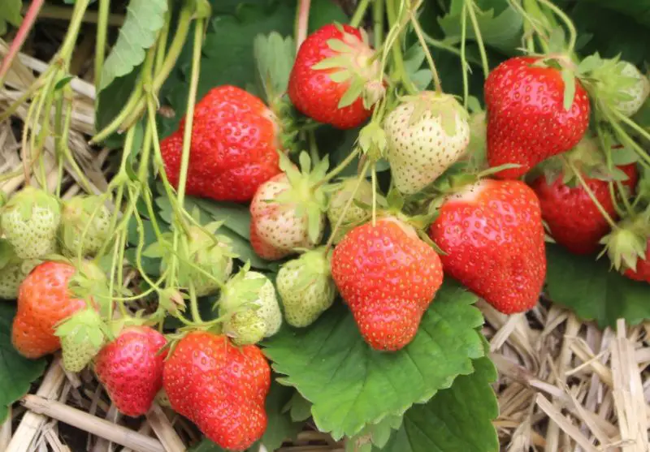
estimated width of the small green strawberry at column 425, row 139:
1 inch
